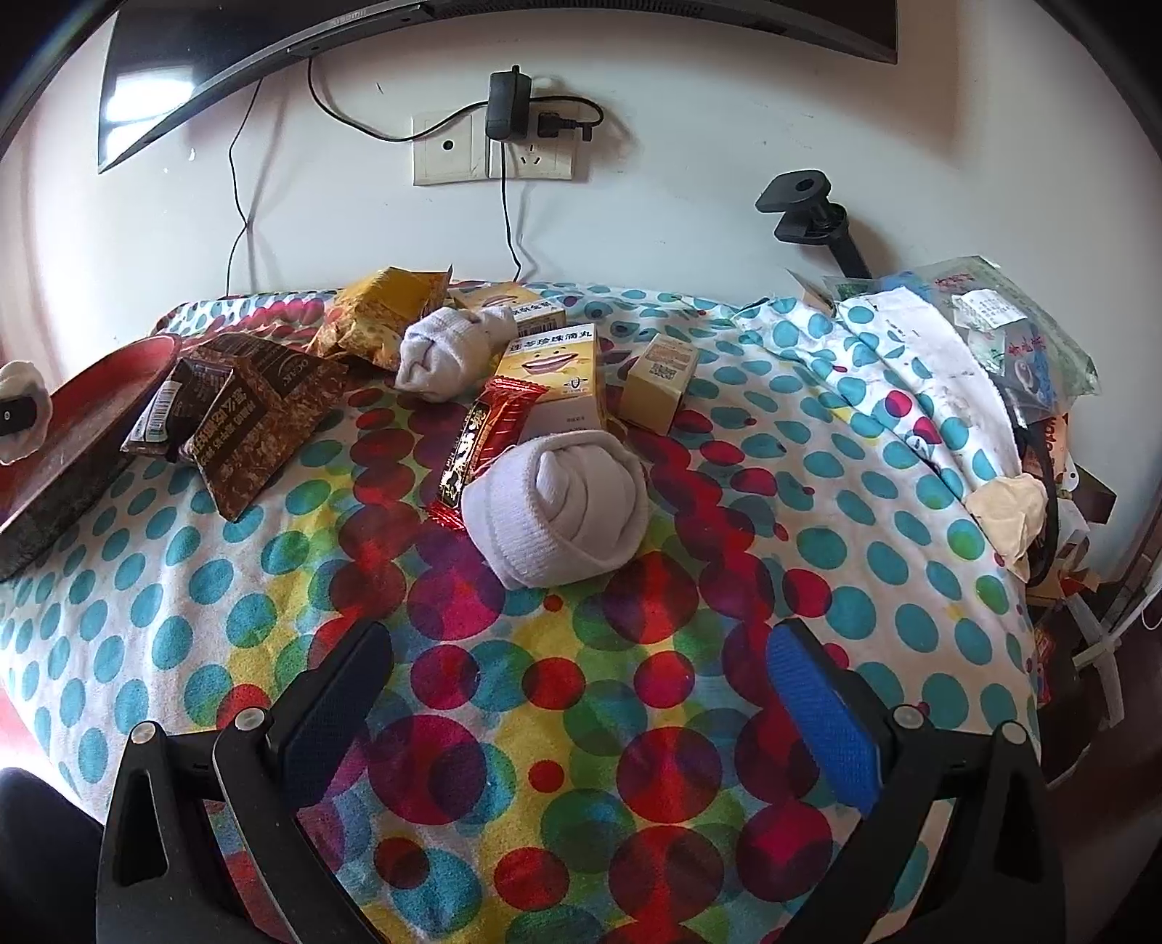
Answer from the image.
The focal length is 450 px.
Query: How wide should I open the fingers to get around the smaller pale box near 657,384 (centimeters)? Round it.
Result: 3 cm
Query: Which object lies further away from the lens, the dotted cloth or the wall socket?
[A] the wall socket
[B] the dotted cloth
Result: A
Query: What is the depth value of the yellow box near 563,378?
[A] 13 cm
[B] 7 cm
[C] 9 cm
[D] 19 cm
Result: D
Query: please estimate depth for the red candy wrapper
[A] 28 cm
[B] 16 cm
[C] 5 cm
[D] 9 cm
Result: B
